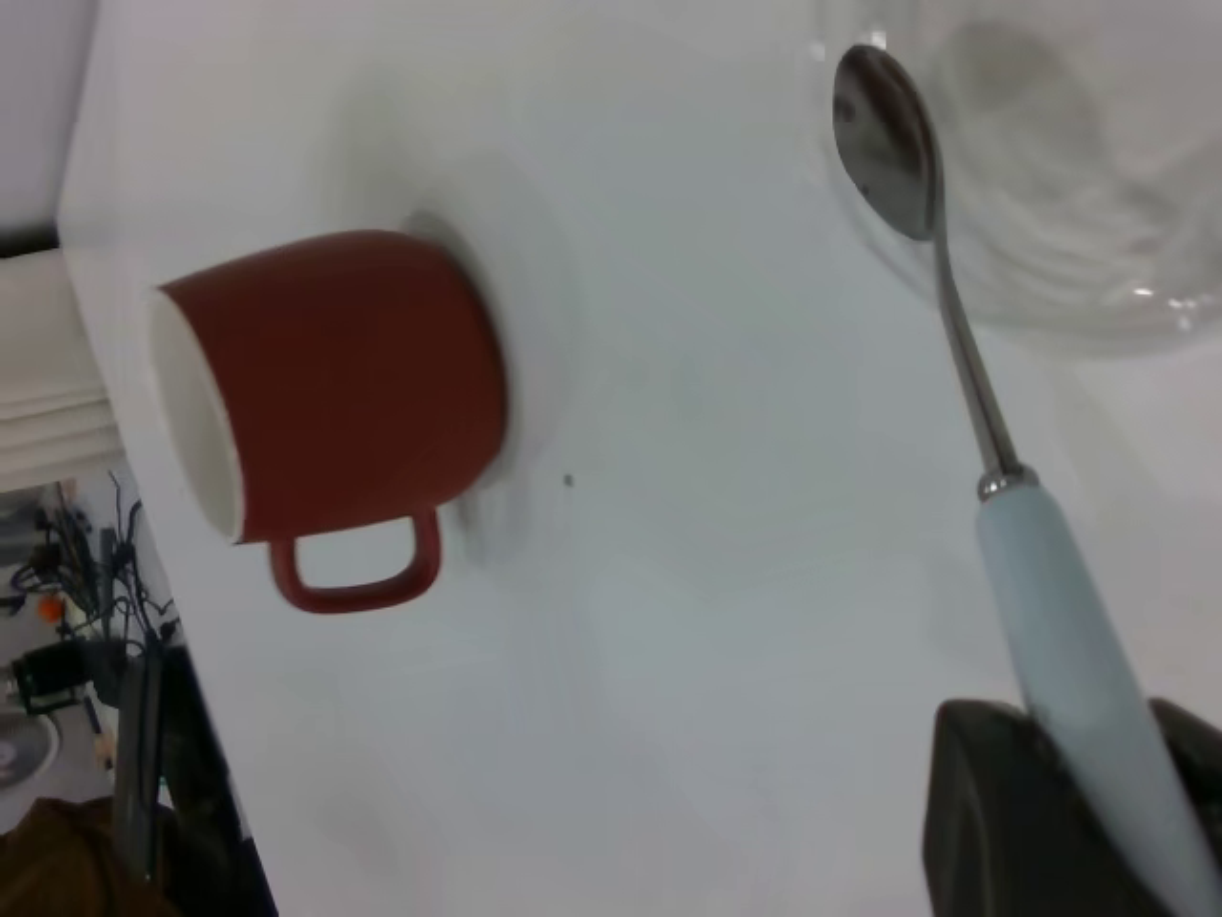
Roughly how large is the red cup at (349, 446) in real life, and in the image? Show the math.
Physical size ≈ 12.6 cm
Opposite edges: (292, 245), (395, 603)
Size in the image = √((395 − 292)² + (603 − 245)²) = 373 px
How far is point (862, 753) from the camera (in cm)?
27.4
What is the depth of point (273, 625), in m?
0.691
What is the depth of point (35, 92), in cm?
76.6
